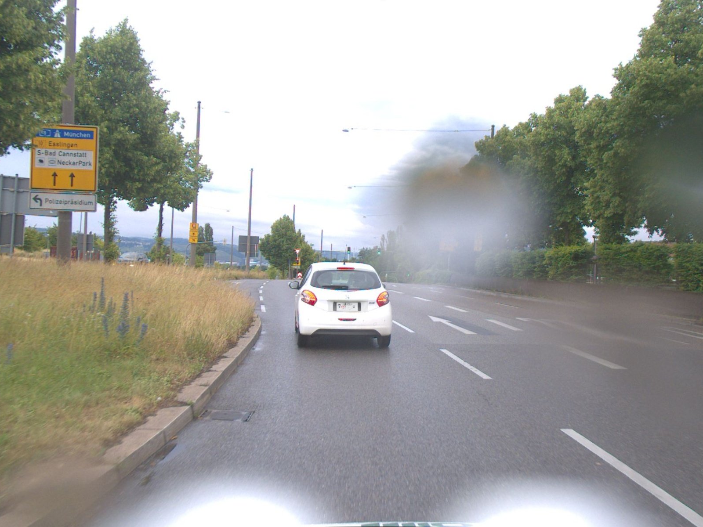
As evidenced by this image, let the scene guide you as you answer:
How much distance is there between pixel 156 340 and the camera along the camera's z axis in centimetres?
1007

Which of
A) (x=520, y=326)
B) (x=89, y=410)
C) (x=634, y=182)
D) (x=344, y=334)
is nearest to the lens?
(x=89, y=410)

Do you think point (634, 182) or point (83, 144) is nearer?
point (83, 144)

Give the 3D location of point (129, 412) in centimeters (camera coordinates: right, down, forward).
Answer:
(-195, 124, 633)

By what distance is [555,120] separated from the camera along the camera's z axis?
37744 millimetres

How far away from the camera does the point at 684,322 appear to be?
72.8ft

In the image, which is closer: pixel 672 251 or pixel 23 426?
pixel 23 426

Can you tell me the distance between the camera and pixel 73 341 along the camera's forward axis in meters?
9.64

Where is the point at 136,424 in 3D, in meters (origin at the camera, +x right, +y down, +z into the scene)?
(-1.81, 1.29, 6.06)

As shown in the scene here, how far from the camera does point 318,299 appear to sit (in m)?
11.5

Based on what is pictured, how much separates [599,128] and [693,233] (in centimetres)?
572

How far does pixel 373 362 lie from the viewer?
11.3m

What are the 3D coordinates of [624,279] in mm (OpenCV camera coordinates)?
(11198, 628, 28663)

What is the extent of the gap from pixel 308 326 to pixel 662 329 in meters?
12.3

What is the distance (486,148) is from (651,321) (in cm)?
2800

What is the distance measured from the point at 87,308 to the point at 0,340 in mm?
1815

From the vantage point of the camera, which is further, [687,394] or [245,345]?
[245,345]

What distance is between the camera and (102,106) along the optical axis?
93.3 feet

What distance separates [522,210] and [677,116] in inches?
550

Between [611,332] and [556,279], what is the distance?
1815 centimetres

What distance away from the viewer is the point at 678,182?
26.4 m

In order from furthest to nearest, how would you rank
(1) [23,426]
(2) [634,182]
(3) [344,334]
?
1. (2) [634,182]
2. (3) [344,334]
3. (1) [23,426]

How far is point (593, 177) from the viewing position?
37.7 meters
